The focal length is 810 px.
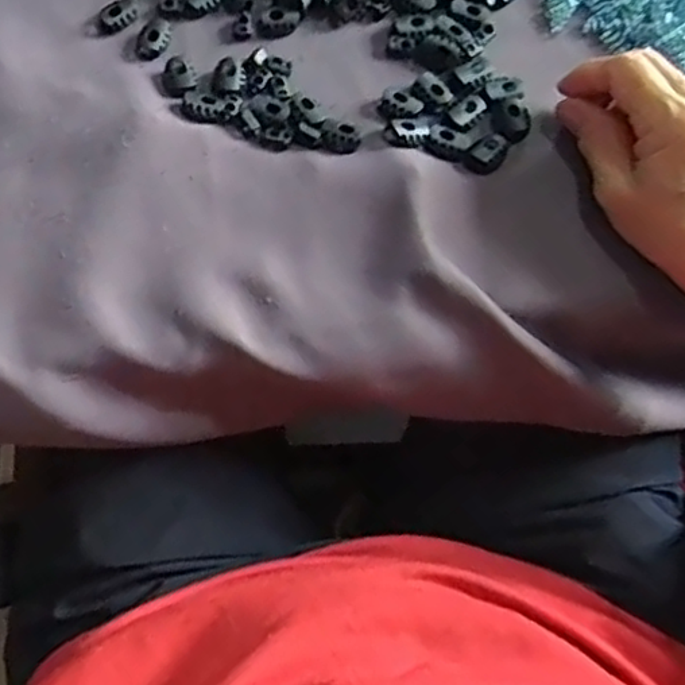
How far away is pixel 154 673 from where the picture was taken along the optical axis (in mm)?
353

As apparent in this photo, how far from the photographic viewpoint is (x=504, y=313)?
40.8 centimetres

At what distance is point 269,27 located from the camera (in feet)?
1.418

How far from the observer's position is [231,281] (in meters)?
0.385

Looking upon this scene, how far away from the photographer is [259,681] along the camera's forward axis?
0.337m

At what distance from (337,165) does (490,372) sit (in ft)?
0.413

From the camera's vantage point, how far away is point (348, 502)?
0.570m

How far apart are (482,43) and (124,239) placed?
0.228 meters

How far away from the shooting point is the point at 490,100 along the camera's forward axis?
17.31 inches

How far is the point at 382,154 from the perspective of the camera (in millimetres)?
415

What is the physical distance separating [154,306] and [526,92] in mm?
230

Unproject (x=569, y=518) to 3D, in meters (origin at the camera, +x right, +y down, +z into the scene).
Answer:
(0.114, 0.087, 0.474)

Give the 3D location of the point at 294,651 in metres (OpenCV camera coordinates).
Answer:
(-0.022, 0.118, 0.342)

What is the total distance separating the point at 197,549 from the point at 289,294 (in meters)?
0.140

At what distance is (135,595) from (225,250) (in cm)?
18.0

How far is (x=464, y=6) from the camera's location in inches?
17.88

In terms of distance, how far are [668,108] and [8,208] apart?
1.026 ft

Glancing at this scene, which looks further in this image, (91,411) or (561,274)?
(561,274)

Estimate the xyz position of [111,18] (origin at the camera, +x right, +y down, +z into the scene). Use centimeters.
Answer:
(-12.6, -17.9, 41.3)
